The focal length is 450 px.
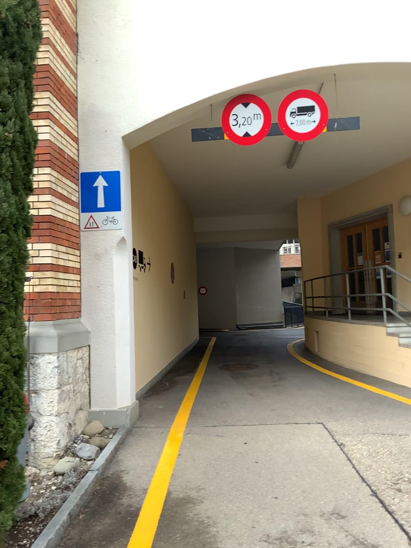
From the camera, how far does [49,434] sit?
4324 millimetres

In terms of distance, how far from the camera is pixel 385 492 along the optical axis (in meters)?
3.38

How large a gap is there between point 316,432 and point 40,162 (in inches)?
154

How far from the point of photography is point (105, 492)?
141 inches

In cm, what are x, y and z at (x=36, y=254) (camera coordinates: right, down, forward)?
(-166, -13, 448)

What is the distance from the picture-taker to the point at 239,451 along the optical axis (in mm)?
4234

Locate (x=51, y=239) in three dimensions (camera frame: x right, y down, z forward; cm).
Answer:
(-155, -29, 459)

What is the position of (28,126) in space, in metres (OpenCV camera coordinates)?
(-1.08, -0.86, 2.76)

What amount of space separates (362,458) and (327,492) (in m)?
0.75

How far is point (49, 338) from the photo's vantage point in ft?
14.3

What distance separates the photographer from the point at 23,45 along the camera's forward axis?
2742mm

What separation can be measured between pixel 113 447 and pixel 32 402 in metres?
0.89

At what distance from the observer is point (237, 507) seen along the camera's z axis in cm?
325

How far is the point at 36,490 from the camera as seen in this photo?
3479mm

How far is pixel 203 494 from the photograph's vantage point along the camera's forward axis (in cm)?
346
